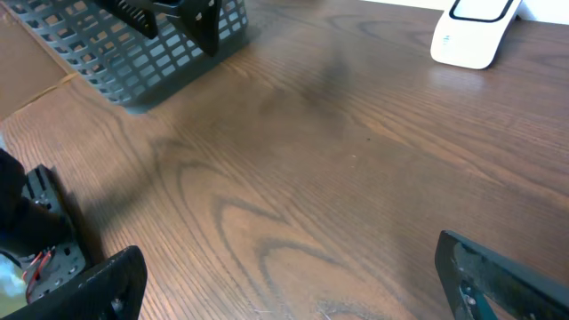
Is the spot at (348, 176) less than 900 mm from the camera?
yes
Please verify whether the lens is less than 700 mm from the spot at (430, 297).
yes
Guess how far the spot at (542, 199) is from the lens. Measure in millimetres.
~294 mm
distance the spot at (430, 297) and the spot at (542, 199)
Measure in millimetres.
~159 mm
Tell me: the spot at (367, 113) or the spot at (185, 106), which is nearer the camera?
the spot at (367, 113)
